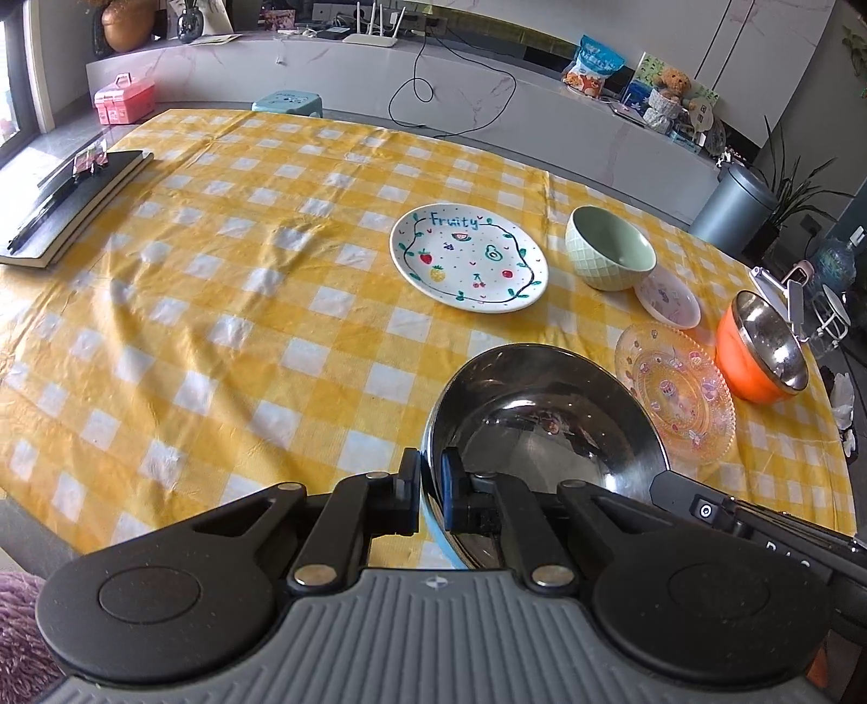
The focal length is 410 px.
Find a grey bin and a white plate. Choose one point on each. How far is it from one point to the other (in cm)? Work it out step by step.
Grey bin: at (742, 201), depth ≈ 111.8 cm
White plate: at (467, 258), depth ≈ 36.0 cm
Gap across the image ≈ 125.0 cm
Depth gap = 111.8 - 36.0 = 75.8 cm
Straight-line distance = √(gap across the image² + depth gap²) = √(125.0² + 75.8²) = 146.2 cm
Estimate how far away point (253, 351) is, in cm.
27.1
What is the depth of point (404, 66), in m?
1.204
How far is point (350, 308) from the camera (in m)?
0.310
